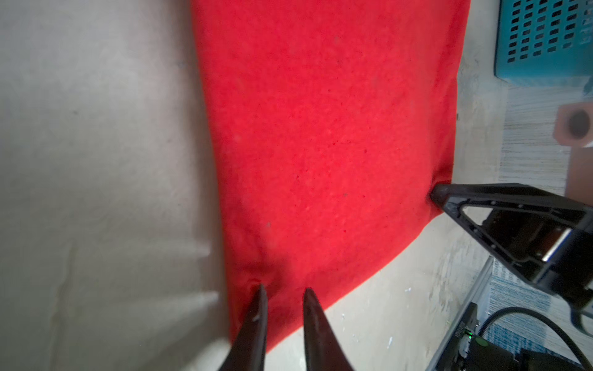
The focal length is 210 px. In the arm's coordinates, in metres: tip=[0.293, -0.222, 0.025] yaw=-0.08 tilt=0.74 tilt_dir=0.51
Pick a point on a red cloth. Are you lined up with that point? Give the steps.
Red cloth: pixel (330, 80)
Spot straight below the gripper: (268, 286)
Offset right in the image ≈ 0.026 m
Offset up in the image ≈ 0.094 m
Image right, in the arm's axes = (cos(yaw), sin(yaw)) = (cos(-0.08), sin(-0.08)) = (0.997, -0.080)
Image up, in the arm's axes = (-sin(yaw), cos(yaw)) = (0.080, 0.997)
Move = offset right × image right + offset up × image up = 0.026 × (0.997, -0.080) + 0.094 × (0.080, 0.997) = (0.033, 0.092) m
New position = tip + move = (0.293, -0.222) + (0.033, 0.092) = (0.326, -0.130) m
Length of the move = √(0.033² + 0.092²) = 0.098 m
Lined up (within 0.02 m)? 0.098 ≥ 0.02, so no
